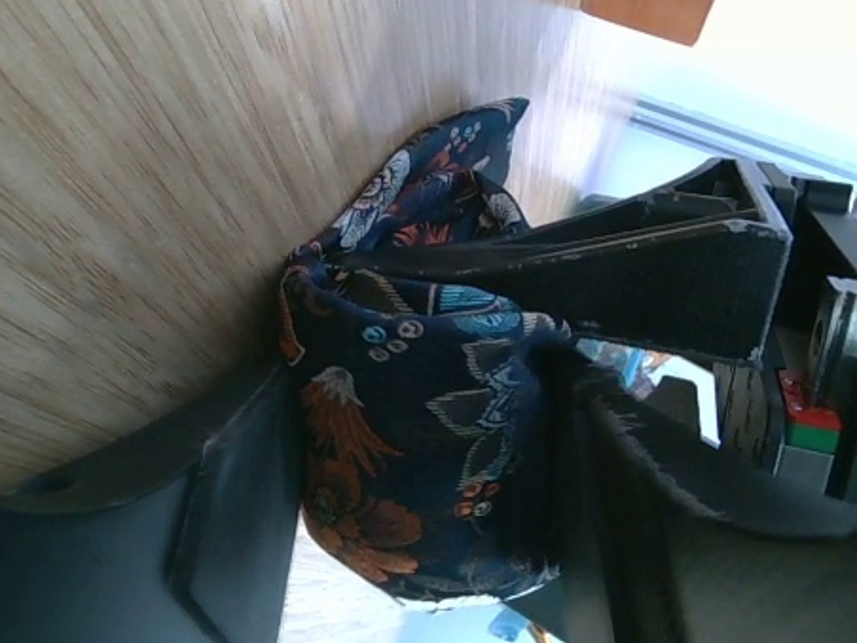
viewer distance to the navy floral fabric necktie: 110mm.
